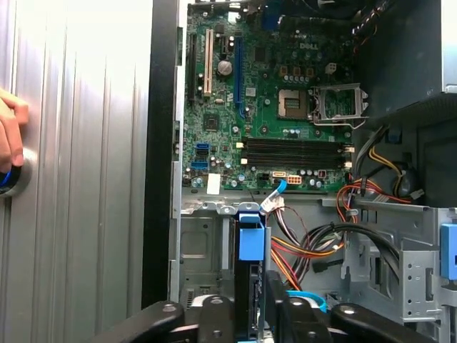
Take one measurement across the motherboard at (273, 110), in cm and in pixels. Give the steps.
Physical span ≈ 22.0 cm
Opposite edges: (271, 188), (277, 29)
Span in pixels = √((277 − 271)² + (188 − 29)²) = 159 px
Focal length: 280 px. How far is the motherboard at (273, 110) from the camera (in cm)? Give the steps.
Depth = focal length × physical span / span in pixels = 280 × 22.0 / 159 = 38.7 cm
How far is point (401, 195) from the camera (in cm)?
39.8
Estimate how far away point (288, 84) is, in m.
0.386
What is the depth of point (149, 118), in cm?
21.2
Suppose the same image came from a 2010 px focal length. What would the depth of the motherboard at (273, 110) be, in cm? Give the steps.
Depth = focal length × physical span / span in pixels = 2010 × 22.0 / 159 = 278.1 cm
